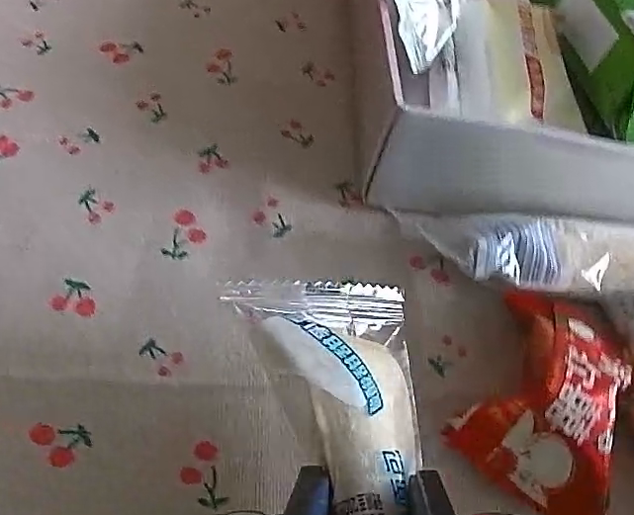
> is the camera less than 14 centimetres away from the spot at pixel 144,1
nope
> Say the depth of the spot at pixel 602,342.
20.9 centimetres
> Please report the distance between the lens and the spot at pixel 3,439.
18.7 centimetres
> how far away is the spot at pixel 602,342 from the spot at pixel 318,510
12.8 centimetres
